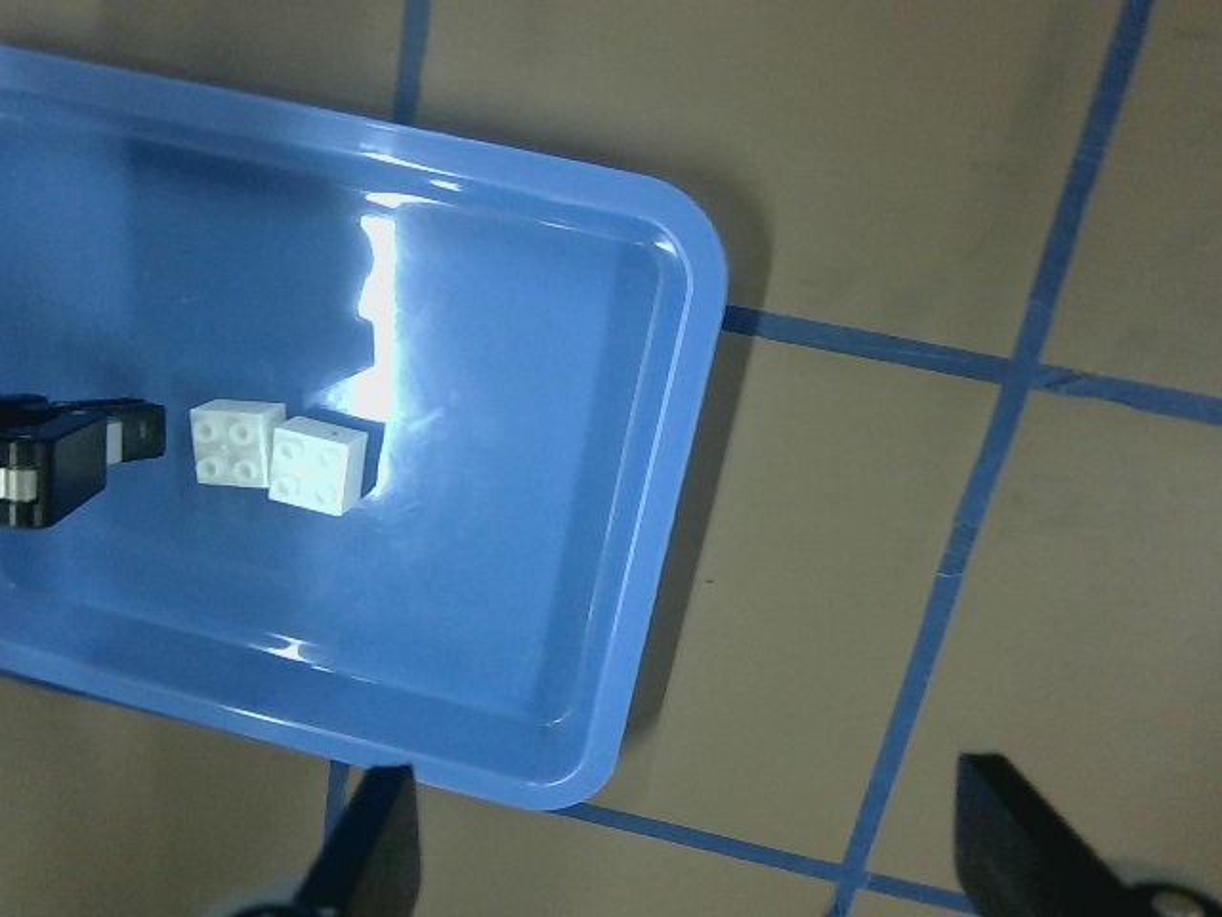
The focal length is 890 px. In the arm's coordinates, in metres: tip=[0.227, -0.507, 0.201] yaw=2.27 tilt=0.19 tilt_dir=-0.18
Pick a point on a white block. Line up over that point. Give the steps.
White block: pixel (316, 457)
Spot straight below the gripper: (720, 483)
Error right in the picture ~ -0.161 m
Error up in the picture ~ 0.014 m
Picture right, in the arm's axes = (cos(yaw), sin(yaw)) = (cos(2.27), sin(2.27)) = (-0.644, 0.765)
Picture up, in the arm's axes = (-sin(yaw), cos(yaw)) = (-0.765, -0.644)
Move = error right * picture right + error up * picture up = -0.161 * (-0.644, 0.765) + 0.014 * (-0.765, -0.644) = (0.093, -0.132) m
Goal = tip + move = (0.227, -0.507) + (0.093, -0.132) = (0.320, -0.639) m
Length of the move = sqrt(0.093**2 + (-0.132)**2) = 0.161 m
Lined up before moving (within 0.02 m)? 0.161 >= 0.02, so no
